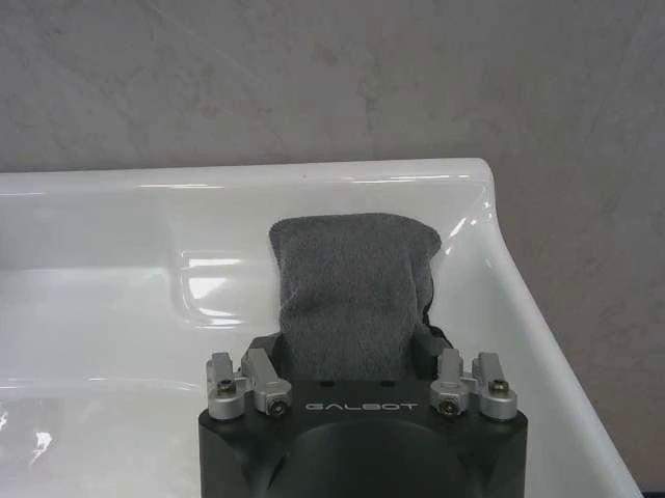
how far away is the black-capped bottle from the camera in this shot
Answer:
Black-capped bottle not found
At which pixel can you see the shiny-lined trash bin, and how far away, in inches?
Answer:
No shiny-lined trash bin visible
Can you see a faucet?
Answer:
Nope
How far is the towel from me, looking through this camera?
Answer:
8.0 inches
